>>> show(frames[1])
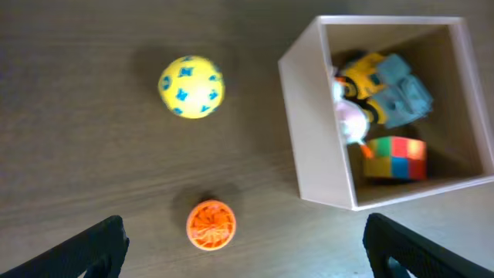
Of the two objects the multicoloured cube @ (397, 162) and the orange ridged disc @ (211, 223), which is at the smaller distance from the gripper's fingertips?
The orange ridged disc
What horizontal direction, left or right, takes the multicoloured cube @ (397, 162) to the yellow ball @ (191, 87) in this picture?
Left
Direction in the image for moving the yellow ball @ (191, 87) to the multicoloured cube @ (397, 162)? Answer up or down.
Down
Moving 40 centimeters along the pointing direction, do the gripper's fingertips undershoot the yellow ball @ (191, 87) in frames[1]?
No
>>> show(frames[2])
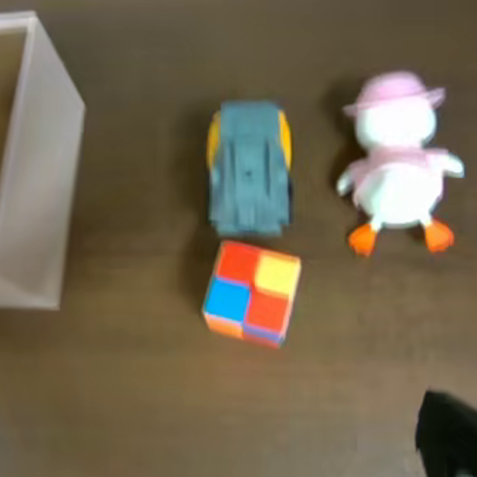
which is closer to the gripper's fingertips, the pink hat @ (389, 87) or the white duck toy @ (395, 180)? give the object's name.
The white duck toy
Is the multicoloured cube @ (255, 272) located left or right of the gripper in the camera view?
Right
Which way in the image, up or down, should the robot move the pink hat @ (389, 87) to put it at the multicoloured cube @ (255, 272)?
Down
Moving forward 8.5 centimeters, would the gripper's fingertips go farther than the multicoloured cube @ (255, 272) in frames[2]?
No
